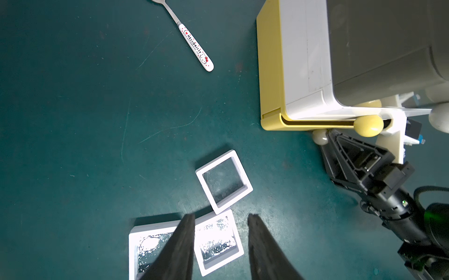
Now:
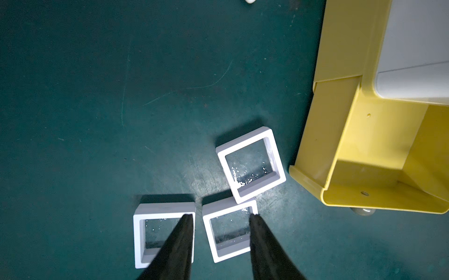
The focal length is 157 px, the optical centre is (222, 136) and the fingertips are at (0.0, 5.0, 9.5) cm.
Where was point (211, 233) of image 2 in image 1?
[199, 247]
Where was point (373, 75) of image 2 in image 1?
[284, 106]
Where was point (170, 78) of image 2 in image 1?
[158, 122]
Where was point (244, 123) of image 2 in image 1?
[215, 149]
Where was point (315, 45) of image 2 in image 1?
[257, 91]
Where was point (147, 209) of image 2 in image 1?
[141, 228]
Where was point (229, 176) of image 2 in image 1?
[208, 191]
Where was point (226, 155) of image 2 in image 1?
[203, 173]
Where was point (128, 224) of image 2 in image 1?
[123, 248]
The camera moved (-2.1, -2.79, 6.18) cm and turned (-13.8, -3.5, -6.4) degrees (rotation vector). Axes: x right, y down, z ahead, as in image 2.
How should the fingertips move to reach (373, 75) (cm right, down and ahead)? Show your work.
Match in image 1: (284, 106)
Lens distortion: small
With the camera's turn undone = (284, 106) rotated by (13.8, 3.5, 6.4) degrees = (306, 71)
Parallax in x = 306 - 373 = -67 px
Pixels from centre = 306 - 222 = 84 px
Depth = (focal length * move right - pixels from centre * move ahead) / parallax = (157 * (-2.1) - 84 * 6.18) / (-67) = (-329.7 - 519.12) / (-67) = -848.82 / (-67) = 12.7 cm
Right of the camera: about 12.2 cm
Down from the camera: about -4.7 cm
Offset = (right, down, depth) - fingertips = (12.2, -4.7, 12.7) - (0.0, 5.0, 9.5) = (12.2, -9.7, 3.2) cm
Between the fingers? no
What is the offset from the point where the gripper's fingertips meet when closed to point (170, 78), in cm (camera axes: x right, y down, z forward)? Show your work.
Match in image 1: (158, 122)
Lens distortion: small
With the camera's turn undone = (158, 122) rotated by (13.8, 3.5, 6.4) degrees = (170, 76)
Parallax in y = 76 - 78 = -2 px, too small to triangulate
Estimated depth: about 16.9 cm
Right of the camera: about -5.6 cm
Down from the camera: about -5.8 cm
Offset = (right, down, depth) - fingertips = (-5.6, -5.8, 16.9) - (0.0, 5.0, 9.5) = (-5.6, -10.8, 7.4) cm
Between the fingers? no
